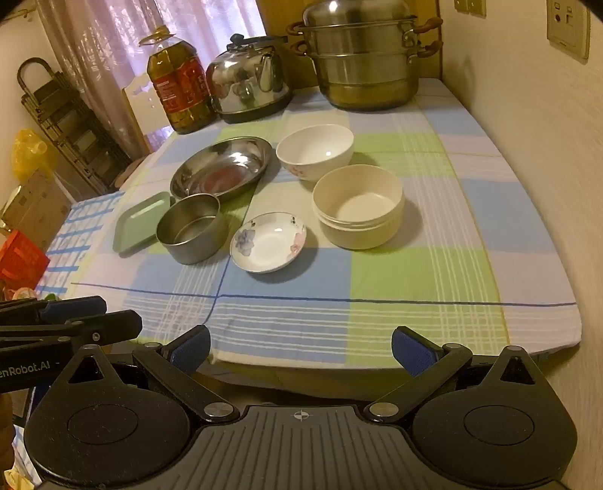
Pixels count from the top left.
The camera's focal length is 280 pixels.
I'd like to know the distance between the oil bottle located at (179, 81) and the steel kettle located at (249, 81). Around 21 centimeters.
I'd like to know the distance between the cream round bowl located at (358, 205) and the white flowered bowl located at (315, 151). Around 14 centimeters.
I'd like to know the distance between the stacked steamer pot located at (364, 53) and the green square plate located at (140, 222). Around 58 centimeters.
